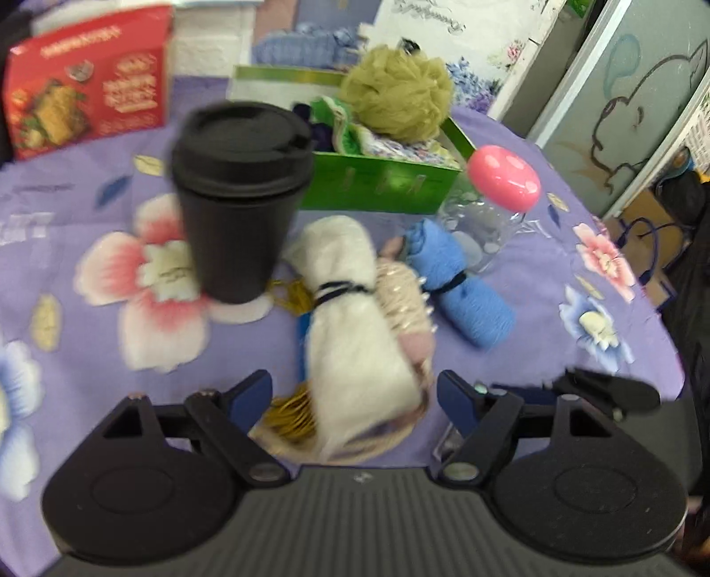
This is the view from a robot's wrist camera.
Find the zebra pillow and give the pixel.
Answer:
No zebra pillow in view, so I can't say.
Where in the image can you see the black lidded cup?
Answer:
(x=240, y=200)
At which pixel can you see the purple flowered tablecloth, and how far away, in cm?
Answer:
(x=111, y=355), 17 centimetres
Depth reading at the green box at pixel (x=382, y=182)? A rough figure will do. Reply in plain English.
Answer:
The green box at pixel (x=382, y=182) lies at roughly 30 centimetres from the camera.
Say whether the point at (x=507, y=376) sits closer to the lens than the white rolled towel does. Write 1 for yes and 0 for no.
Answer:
0
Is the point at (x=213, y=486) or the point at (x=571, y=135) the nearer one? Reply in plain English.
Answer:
Comparing how far the point at (x=213, y=486) and the point at (x=571, y=135) are from the camera, the nearer is the point at (x=213, y=486).
